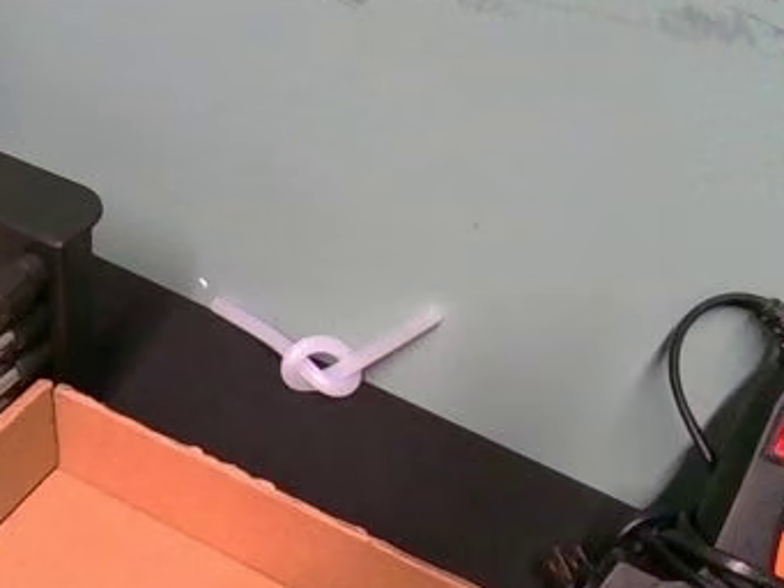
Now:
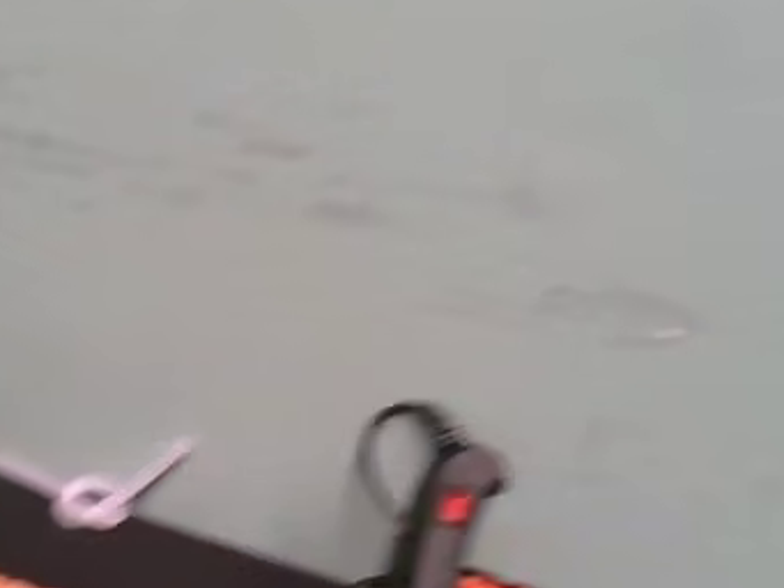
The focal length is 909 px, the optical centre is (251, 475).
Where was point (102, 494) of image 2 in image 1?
[334, 359]
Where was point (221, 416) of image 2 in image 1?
[491, 284]
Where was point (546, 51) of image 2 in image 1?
out of view
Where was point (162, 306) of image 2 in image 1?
[438, 140]
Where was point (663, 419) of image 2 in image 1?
out of view
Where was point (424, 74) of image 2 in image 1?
out of view
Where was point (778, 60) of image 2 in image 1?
out of view
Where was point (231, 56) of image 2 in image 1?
out of view
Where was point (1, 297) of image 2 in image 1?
[243, 116]
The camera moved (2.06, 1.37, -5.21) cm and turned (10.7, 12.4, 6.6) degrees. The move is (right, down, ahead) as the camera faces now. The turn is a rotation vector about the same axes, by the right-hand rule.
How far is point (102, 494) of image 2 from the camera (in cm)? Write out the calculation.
Same point in image 1: (334, 359)
Lens distortion: small
With the camera's turn undone = (334, 359) rotated by (-10.7, -12.4, -6.6) degrees = (132, 532)
Shift in y = 532 - 494 = 38 px
Pixels from centre = 532 - 475 = 57 px
Depth = (focal length * move down - pixels from centre * move ahead) / shift = (909 * 1.37 - 57 * (-5.21)) / 38 = (1245.33 - (-296.97)) / 38 = 1542.3 / 38 = 40.6 cm
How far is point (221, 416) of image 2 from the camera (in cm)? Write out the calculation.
Same point in image 1: (491, 284)
Lens distortion: small
With the camera's turn undone = (491, 284) rotated by (-10.7, -12.4, -6.6) degrees = (273, 446)
Shift in x = 273 - 221 = 52 px
Pixels from centre = 273 - 251 = 22 px
Depth = (focal length * move right - pixels from centre * move ahead) / shift = (909 * 2.06 - 22 * (-5.21)) / 52 = (1872.54 - (-114.62)) / 52 = 1987.16 / 52 = 38.2 cm
